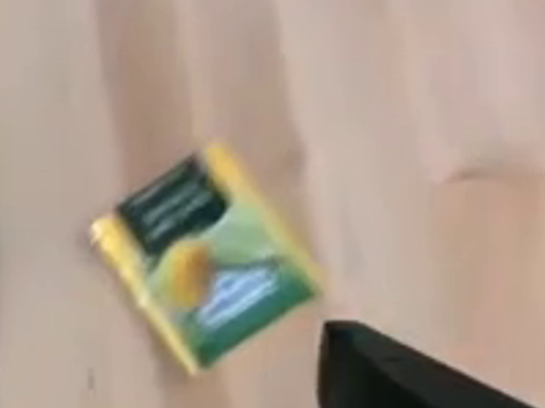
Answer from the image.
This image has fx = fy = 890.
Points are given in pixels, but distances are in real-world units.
The direct distance between point (236, 231) and point (182, 261) works out to 2.5 cm.
Point (47, 275) lies at roughly 36.3 cm from the camera.
The direct distance between point (499, 324) and point (343, 209) works out to 7.2 cm.
From the lens, point (236, 231) is about 36.5 cm away.
Measured in 3D, the distance from point (425, 171) to point (47, 275) is 15.9 cm.
Seen from the camera, point (343, 209) lies at a depth of 37.1 cm.
